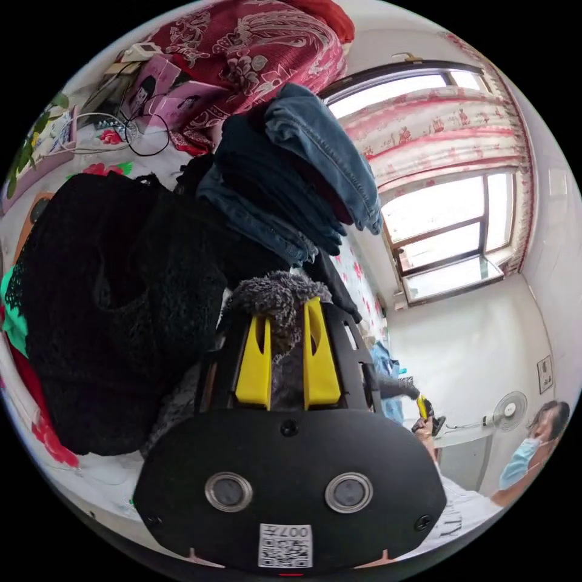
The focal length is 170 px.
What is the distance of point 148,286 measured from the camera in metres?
0.130

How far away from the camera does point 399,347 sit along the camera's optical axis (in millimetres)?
1917

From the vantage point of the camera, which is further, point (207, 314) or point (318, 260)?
point (318, 260)

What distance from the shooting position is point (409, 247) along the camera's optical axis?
1715 millimetres

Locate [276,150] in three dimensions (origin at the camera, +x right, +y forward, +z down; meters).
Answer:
(-0.020, 0.175, -0.189)

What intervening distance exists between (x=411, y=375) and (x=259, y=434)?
2.350 metres

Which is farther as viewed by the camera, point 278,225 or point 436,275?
point 436,275

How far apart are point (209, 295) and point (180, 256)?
63 mm

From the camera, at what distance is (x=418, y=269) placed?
1.876 metres

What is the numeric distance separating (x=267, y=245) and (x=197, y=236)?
0.163 metres

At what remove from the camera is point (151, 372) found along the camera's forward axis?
12.6cm

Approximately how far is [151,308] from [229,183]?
0.225 meters

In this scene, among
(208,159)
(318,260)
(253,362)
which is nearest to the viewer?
(253,362)

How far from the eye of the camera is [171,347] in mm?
154

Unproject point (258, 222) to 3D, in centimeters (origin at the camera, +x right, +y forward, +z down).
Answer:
(-6.0, 28.9, -13.2)

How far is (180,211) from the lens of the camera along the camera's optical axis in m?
0.166

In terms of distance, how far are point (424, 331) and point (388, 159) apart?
1977 mm

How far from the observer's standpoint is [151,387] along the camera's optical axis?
12.4 centimetres

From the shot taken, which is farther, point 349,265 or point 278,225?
point 349,265

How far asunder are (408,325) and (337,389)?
2.469m

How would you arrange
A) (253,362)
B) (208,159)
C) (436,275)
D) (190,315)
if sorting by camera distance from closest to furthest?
(253,362) < (190,315) < (208,159) < (436,275)

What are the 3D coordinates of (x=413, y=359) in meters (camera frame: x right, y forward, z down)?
(1.517, 1.718, 0.786)

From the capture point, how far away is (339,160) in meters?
0.187
